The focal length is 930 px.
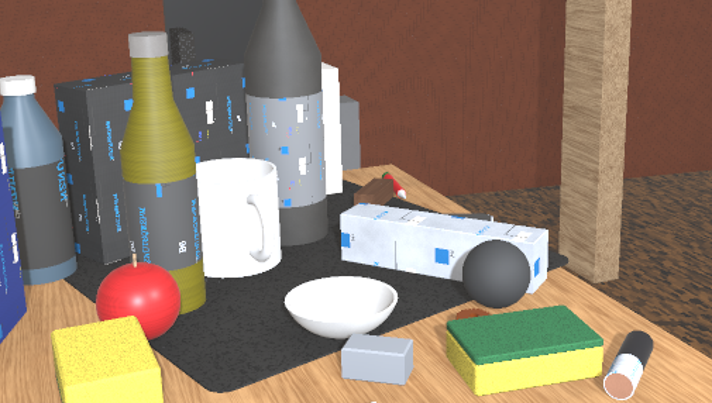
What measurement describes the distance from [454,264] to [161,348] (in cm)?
26.6

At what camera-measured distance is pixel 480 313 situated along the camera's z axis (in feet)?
2.356

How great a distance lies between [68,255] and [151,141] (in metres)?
0.193

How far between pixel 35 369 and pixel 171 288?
0.374ft

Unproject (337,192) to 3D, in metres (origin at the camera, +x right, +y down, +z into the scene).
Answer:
(-0.022, -0.011, 1.098)

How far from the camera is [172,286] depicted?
2.394ft

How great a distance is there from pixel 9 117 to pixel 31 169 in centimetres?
5.0

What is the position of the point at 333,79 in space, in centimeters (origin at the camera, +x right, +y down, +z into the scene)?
(-2.6, -13.9, 105.7)

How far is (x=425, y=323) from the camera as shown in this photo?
29.87 inches

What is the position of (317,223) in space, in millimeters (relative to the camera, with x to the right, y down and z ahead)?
(-38, 22, 942)

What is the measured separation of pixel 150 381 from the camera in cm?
62.1

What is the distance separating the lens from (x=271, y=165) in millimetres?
889

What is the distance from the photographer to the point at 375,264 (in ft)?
2.866

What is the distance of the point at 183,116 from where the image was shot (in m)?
0.931

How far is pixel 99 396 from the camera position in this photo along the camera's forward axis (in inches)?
24.02

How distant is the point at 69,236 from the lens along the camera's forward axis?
0.872 m
